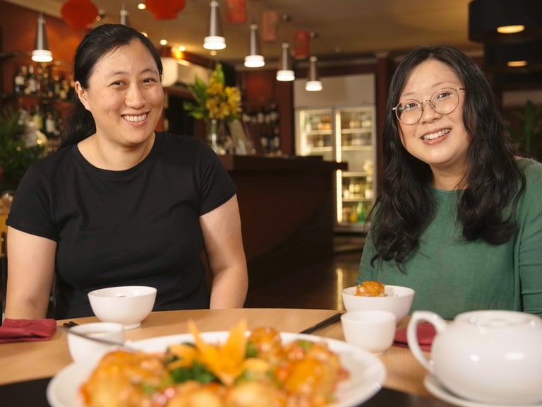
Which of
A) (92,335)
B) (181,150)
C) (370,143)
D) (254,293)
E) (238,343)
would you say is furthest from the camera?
(370,143)

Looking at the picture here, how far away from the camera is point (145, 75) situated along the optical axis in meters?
1.87

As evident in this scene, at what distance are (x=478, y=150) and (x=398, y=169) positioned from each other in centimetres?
25

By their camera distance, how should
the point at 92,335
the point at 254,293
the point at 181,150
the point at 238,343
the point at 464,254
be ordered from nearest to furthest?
the point at 238,343, the point at 92,335, the point at 464,254, the point at 181,150, the point at 254,293

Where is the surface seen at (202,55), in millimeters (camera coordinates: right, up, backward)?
(-1036, 2249, -10601)

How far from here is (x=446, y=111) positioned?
1657 millimetres

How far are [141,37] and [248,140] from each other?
14.2ft

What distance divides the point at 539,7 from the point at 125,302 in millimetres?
5353

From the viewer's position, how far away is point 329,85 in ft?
37.0

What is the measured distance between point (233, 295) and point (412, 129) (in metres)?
0.69

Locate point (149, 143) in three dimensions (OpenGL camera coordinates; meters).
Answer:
(-0.35, 0.17, -2.00)

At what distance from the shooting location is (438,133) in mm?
1661

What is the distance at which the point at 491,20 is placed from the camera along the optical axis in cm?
575

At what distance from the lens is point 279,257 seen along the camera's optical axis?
6884 mm

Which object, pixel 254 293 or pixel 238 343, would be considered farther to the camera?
pixel 254 293

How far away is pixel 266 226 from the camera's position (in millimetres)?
6289

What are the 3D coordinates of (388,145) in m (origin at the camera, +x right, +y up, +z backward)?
(0.32, 0.16, -1.88)

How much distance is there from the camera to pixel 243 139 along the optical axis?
608 centimetres

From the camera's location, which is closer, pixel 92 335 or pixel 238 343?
pixel 238 343

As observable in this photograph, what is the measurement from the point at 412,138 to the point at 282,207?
496 centimetres

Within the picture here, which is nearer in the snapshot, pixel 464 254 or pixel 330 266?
pixel 464 254

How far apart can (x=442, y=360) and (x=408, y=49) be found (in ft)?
33.5

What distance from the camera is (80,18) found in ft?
18.0
